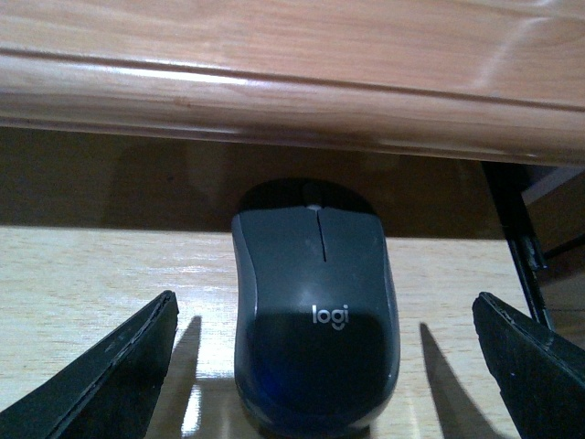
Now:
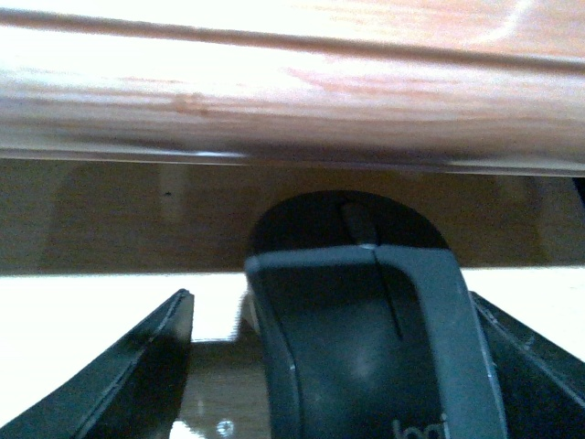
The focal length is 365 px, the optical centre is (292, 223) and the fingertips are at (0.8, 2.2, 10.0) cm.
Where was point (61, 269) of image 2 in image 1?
[116, 225]
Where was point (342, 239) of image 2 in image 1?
[297, 203]
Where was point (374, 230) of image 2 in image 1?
[320, 199]
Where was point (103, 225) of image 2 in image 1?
[146, 198]
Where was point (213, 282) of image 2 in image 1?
[214, 237]
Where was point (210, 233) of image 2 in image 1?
[214, 206]
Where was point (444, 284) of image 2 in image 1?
[365, 234]
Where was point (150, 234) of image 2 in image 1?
[176, 206]
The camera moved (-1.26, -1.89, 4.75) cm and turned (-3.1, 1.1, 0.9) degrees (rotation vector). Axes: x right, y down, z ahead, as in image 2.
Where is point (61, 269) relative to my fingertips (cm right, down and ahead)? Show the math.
Same point in image 1: (116, 225)
Lens distortion: small
Without the rotation = (116, 225) rotated by (3.1, -1.1, -0.9) degrees = (107, 208)
Disparity in y = 208 - 269 = -61 px
Pixels from centre = 208 - 223 = -15 px
Depth = (focal length * move down - pixels from centre * move ahead) / disparity = (365 * (-1.89) - (-15) * 4.75) / (-61) = (-689.85 - (-71.25)) / (-61) = -618.6 / (-61) = 10.1 cm
Right of the camera = (x - centre x) * depth / focal length = (61 - 292) * 10.1 / 365 = -6.4 cm
Down from the camera = (y - centre y) * depth / focal length = (269 - 223) * 10.1 / 365 = 1.3 cm
Offset = (right, down, depth) - fingertips = (-6.4, 1.3, 10.1) - (0.8, 2.2, 10.0) = (-7.2, -0.9, 0.1) cm
If I closed now, would that point be between the fingertips? no
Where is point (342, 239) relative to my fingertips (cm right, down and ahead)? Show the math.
Same point in image 1: (297, 203)
Lens distortion: small
Without the rotation = (297, 203) rotated by (3.1, -1.1, -0.9) degrees = (290, 183)
Disparity in y = 183 - 239 = -56 px
Pixels from centre = 183 - 223 = -40 px
Depth = (focal length * move down - pixels from centre * move ahead) / disparity = (365 * (-1.89) - (-40) * 4.75) / (-56) = (-689.85 - (-190)) / (-56) = -499.85 / (-56) = 8.9 cm
Right of the camera = (x - centre x) * depth / focal length = (342 - 292) * 8.9 / 365 = 1.2 cm
Down from the camera = (y - centre y) * depth / focal length = (239 - 223) * 8.9 / 365 = 0.4 cm
Offset = (right, down, depth) - fingertips = (1.2, 0.4, 8.9) - (0.8, 2.2, 10.0) = (0.4, -1.8, -1.1) cm
If I closed now, would that point be between the fingertips? no
